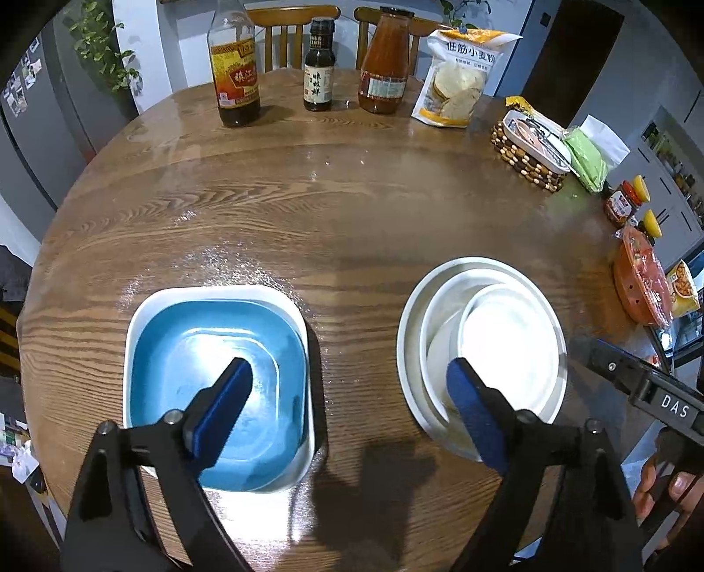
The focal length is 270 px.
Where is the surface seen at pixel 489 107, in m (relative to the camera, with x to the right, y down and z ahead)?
(0.326, -0.431, 0.478)

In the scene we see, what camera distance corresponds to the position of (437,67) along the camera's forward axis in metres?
0.279

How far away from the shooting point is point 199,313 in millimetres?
173

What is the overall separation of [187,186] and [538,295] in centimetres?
37.3

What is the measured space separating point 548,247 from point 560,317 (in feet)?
0.322

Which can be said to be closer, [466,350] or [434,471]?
[466,350]

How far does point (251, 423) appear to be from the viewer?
0.513 ft

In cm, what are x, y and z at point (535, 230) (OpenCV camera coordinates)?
(24.1, -7.5, 29.3)

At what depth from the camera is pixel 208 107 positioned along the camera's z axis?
1.144ft

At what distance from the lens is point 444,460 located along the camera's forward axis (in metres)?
0.170

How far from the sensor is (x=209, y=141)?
30.0 cm

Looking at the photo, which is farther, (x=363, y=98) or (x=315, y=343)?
(x=363, y=98)

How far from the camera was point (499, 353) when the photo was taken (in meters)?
0.150

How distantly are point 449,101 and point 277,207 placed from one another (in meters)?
0.307

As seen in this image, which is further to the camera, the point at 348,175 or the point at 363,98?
the point at 363,98

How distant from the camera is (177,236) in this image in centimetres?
22.8

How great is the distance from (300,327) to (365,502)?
14.1 centimetres

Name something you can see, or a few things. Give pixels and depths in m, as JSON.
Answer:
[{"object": "square white dish", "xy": [141, 308], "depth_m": 0.163}, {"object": "small round white bowl", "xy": [511, 339], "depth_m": 0.155}, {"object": "square blue glazed plate", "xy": [178, 367], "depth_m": 0.163}, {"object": "round white plate", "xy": [409, 326], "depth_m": 0.155}, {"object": "flour bag", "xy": [458, 79], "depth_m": 0.290}]
